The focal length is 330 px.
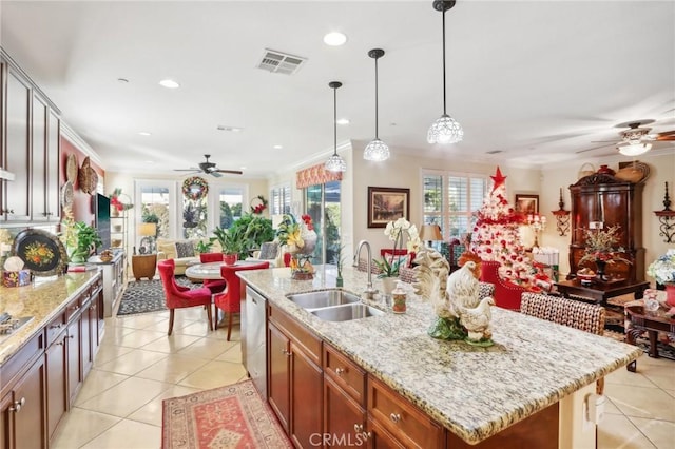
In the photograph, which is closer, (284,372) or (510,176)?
(284,372)

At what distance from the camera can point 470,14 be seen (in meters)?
2.03

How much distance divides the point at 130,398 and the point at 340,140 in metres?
4.20

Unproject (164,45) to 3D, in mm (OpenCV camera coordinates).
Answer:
(-1231, -1268, 2367)

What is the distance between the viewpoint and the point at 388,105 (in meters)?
3.72

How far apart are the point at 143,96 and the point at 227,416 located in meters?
3.06

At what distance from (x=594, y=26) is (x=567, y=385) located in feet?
7.65

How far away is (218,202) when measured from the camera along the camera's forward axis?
9.33m

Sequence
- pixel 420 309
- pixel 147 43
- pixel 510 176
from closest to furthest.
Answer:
pixel 420 309
pixel 147 43
pixel 510 176

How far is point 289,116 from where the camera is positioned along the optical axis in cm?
407

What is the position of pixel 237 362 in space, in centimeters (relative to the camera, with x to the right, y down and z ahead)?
(-102, 141, 342)

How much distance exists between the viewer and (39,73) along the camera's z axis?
276 centimetres

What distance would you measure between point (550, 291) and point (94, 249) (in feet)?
21.5

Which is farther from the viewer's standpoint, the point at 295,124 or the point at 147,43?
the point at 295,124

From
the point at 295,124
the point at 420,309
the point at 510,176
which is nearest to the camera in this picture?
the point at 420,309

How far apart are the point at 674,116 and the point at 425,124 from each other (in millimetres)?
2963

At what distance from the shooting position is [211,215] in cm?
923

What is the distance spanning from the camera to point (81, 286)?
2674 millimetres

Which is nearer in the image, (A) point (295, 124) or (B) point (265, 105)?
(B) point (265, 105)

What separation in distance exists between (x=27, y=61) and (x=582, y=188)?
331 inches

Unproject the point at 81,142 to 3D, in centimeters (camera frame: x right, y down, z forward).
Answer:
(-392, -125, 512)

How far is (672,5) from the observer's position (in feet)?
6.45

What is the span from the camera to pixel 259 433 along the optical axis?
2.29 meters
